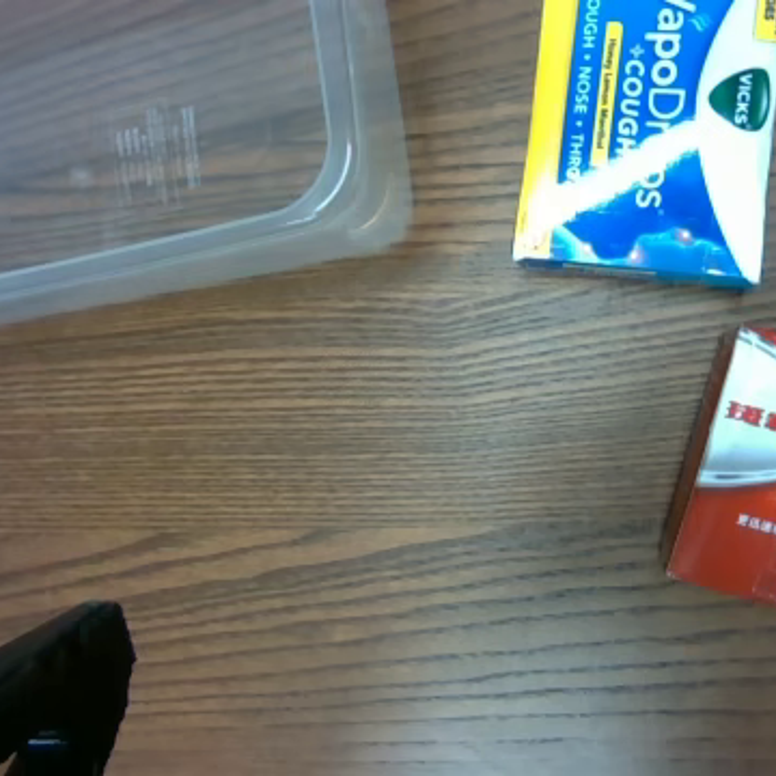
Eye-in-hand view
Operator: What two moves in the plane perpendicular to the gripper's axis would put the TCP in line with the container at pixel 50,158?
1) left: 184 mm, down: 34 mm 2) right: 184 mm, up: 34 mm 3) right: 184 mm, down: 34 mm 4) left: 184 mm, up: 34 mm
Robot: 4
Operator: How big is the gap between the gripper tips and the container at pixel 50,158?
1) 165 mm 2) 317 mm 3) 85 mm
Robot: 2
